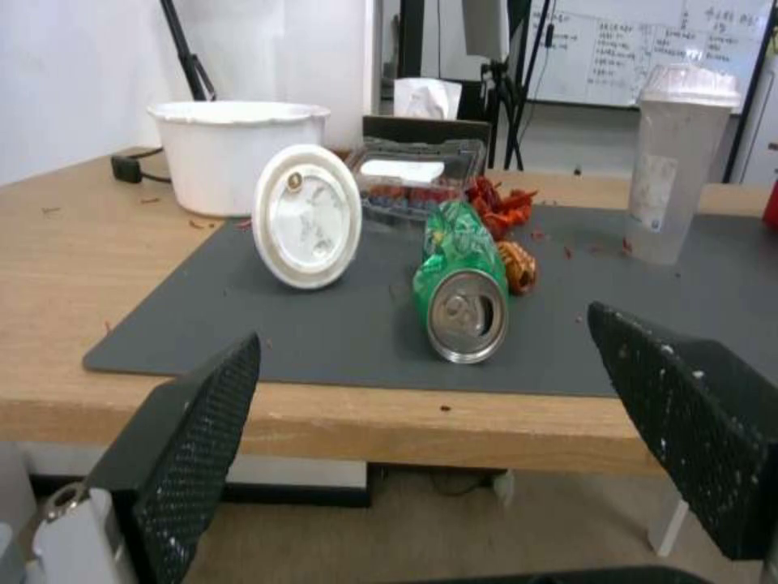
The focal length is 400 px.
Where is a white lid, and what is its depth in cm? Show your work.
Pixel: (306, 217)
Edges: (252, 216), (361, 216)
Span in the image = 361 - 252 = 109 px
Physical span ~ 8.9 cm
Depth = focal length * physical span / span in the image = 400 * 8.9 / 109 = 32.7 cm
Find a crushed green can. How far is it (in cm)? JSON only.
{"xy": [460, 285], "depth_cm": 25.5}
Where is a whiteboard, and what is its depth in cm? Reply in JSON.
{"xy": [609, 43], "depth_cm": 230.8}
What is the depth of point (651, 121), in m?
0.410
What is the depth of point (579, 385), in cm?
25.8
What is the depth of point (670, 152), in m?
0.403
